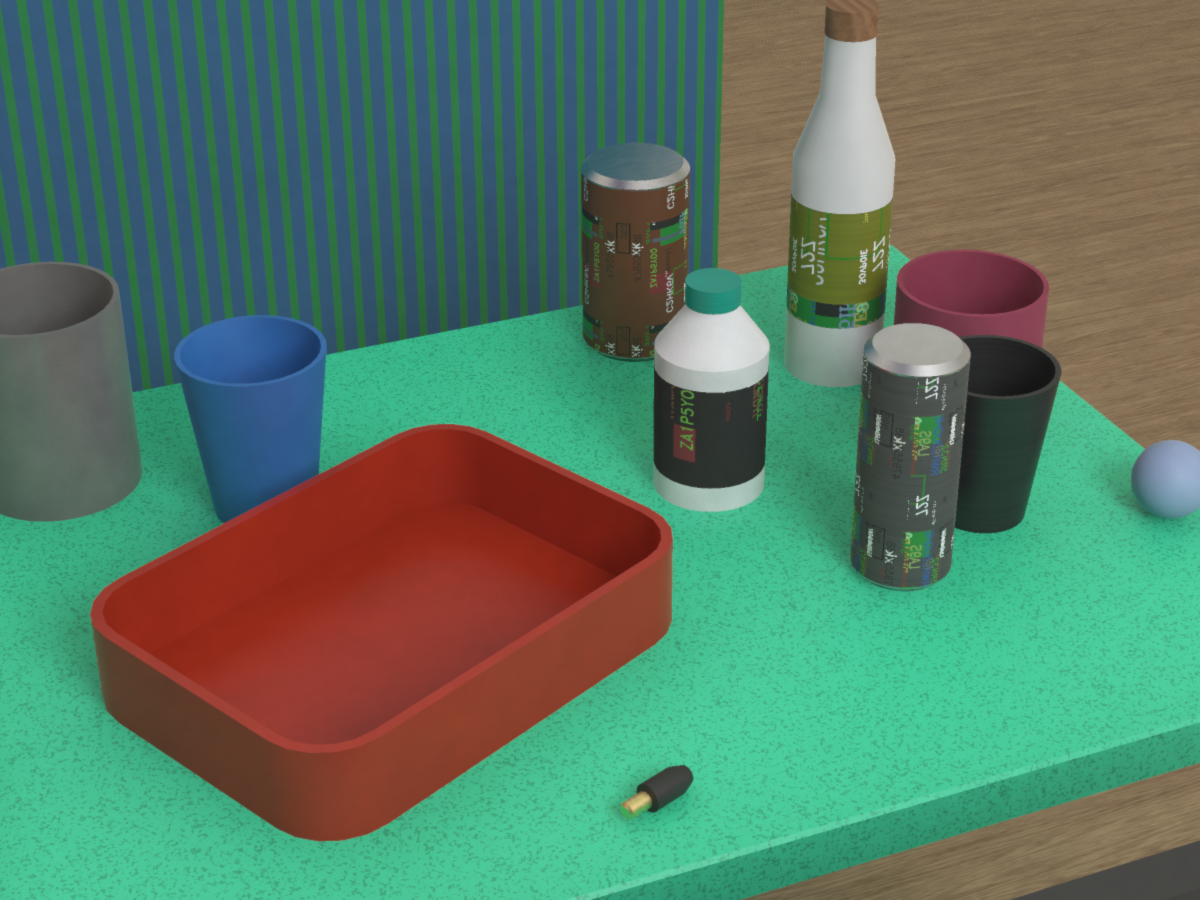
Question: Checking: how far is the bin seen at 382,626 from my camera right now? Reply in plain English.
Answer: Seen from the camera, the bin seen at 382,626 lies at a depth of 1108 mm.

Question: Estimate the camera's range to the plug seen at 658,791. Reply in plain English.
Answer: The camera's distance to the plug seen at 658,791 comes out to 980 mm.

Question: What depth would a depth sensor at the camera report for the surface at 13,461? Reply in plain English.
Answer: The camera is separated from the surface at 13,461 by 1182 mm.

Question: Depth to the cup seen at 254,419, please. Reply in plain English.
Answer: The depth of the cup seen at 254,419 is 1143 mm.

Question: Compared with the surface at 187,42, is the surface at 200,438 closer to the camera? Answer yes or no.
Answer: Yes.

Question: Depth-wise, the surface at 660,311 or the surface at 439,594: which comes first? Reply in plain English.
Answer: Of the surface at 660,311 and the surface at 439,594, nearest the camera position is the surface at 439,594.

